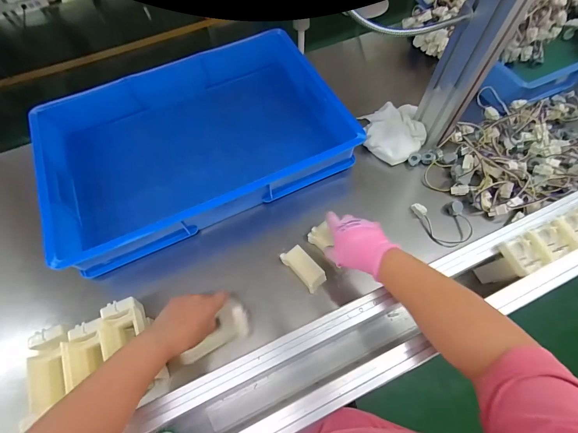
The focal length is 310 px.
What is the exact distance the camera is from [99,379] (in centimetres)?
32.3

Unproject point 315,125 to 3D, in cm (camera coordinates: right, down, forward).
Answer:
(6.6, -22.3, 74.5)

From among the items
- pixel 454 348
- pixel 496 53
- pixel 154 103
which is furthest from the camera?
pixel 154 103

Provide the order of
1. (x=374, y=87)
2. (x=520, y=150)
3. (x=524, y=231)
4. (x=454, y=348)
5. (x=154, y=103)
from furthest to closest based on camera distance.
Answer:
(x=374, y=87) → (x=154, y=103) → (x=520, y=150) → (x=524, y=231) → (x=454, y=348)

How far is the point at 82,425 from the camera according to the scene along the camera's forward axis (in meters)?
0.298

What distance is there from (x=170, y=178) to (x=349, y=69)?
43.04 inches

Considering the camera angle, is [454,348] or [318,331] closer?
[454,348]

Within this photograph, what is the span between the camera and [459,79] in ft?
1.861

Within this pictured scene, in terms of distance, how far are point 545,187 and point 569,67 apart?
34.7 cm

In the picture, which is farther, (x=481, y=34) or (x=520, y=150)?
(x=520, y=150)

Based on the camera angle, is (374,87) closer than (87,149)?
No

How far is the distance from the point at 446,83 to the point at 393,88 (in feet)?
1.300

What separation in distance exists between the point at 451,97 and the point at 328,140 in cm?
26.4

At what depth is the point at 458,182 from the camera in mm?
643

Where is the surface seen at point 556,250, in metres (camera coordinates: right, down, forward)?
(0.391, 0.050, 0.446)

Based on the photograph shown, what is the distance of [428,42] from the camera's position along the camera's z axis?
2.515 ft

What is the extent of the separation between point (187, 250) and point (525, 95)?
2.827 feet

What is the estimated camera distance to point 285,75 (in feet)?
2.559

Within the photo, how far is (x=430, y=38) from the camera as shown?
757mm

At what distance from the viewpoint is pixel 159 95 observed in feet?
2.439

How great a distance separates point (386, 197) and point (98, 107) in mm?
719

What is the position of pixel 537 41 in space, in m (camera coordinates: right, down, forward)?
(0.623, -0.440, 0.764)

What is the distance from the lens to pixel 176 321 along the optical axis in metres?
0.397
